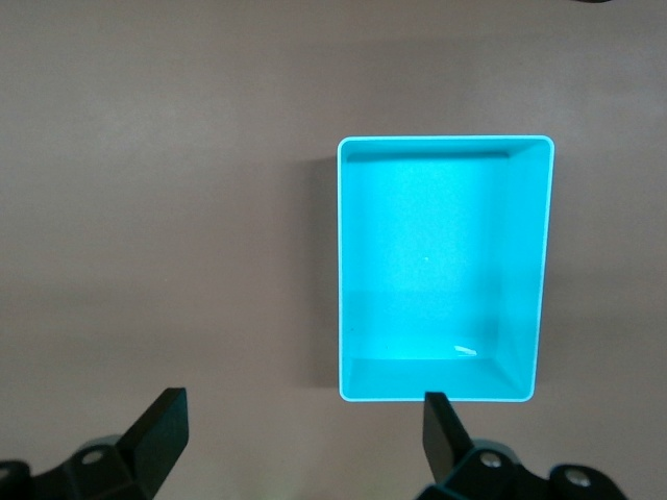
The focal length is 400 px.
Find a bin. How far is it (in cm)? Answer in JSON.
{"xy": [438, 261], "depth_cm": 56.0}
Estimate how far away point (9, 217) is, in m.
0.57
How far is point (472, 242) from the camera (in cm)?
55.4
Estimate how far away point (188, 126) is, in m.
0.54
